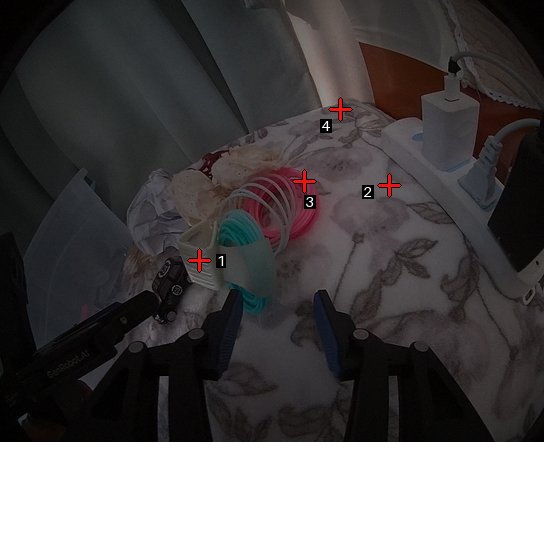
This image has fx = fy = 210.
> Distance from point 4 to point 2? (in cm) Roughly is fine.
20 cm
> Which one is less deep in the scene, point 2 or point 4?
Point 2
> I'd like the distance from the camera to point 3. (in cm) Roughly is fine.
16 cm
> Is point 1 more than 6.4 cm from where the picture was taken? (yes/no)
Yes
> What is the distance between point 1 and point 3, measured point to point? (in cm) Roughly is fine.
10 cm
